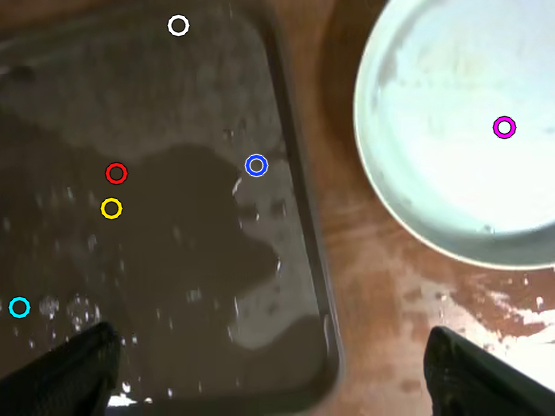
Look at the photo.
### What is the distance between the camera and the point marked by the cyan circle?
Approximately 11.9 inches.

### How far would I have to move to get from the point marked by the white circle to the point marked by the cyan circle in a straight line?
Approximately 10.2 inches.

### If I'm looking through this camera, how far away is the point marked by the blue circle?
Approximately 10.2 inches.

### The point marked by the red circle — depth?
Approximately 10.7 inches.

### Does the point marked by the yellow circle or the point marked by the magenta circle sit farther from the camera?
The point marked by the yellow circle.

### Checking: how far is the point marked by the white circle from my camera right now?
Approximately 9.7 inches.

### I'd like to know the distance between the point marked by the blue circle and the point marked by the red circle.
Approximately 4.1 inches.

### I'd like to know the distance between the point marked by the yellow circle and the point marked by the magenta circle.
Approximately 10.7 inches.

